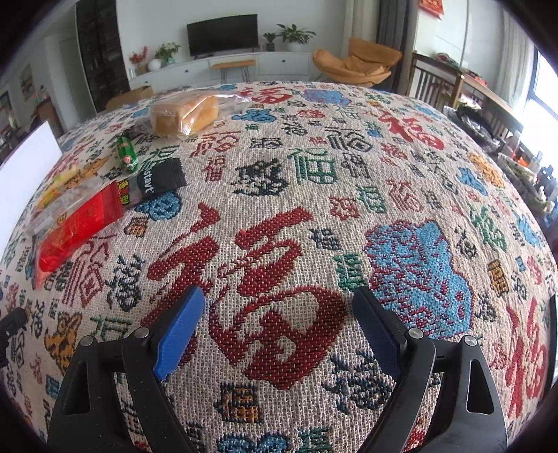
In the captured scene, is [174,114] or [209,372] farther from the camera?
[174,114]

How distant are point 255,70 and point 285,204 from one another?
2.641 metres

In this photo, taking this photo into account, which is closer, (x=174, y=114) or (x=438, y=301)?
(x=438, y=301)

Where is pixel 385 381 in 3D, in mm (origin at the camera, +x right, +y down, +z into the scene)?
(58, 80, 84)

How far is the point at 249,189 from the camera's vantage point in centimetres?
17.3

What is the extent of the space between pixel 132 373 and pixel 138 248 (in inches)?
4.44

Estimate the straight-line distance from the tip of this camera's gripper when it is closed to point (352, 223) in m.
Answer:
0.071

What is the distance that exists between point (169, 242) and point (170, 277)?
2.8cm

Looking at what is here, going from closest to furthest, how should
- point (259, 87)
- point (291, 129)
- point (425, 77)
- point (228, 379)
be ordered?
point (228, 379) < point (291, 129) < point (259, 87) < point (425, 77)

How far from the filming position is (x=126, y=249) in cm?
13.5

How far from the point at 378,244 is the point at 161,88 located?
3093mm

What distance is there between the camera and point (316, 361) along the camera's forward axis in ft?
0.311

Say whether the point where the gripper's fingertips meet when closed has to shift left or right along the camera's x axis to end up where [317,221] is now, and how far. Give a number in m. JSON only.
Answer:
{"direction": "right", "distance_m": 0.028}

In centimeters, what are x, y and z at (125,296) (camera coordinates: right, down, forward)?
(-10.1, 4.3, 11.3)

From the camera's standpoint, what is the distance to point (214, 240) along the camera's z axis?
14.2 centimetres

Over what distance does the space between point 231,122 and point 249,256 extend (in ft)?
0.671

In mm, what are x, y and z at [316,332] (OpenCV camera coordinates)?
(21, 54, 105)

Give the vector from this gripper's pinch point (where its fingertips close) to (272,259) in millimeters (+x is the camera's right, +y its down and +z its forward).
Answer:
(-3, -19, 4)

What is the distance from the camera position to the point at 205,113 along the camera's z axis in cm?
22.3

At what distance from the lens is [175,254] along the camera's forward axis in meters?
0.133

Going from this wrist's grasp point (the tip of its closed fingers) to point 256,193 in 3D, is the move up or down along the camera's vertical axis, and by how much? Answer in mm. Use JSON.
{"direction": "up", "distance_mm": 66}

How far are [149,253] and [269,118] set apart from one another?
0.740 ft

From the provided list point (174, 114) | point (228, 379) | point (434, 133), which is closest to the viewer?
point (228, 379)

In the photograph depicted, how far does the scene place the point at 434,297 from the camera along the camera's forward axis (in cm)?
11.0

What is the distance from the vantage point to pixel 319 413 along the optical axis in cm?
7.6

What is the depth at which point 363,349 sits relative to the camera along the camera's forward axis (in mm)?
97

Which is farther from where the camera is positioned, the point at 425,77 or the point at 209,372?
the point at 425,77
